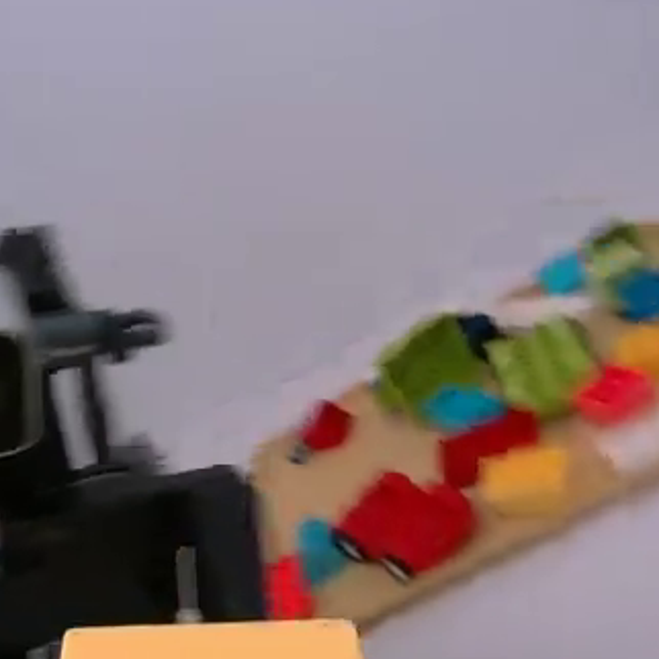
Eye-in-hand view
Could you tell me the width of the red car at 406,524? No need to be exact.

6 cm

